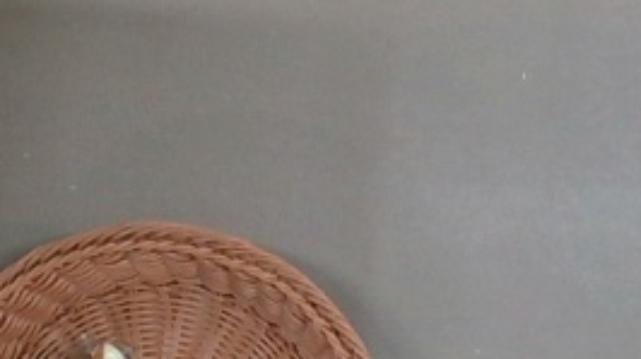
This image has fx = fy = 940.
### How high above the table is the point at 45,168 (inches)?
0.0 inches.

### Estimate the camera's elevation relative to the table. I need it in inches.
24.2 inches.

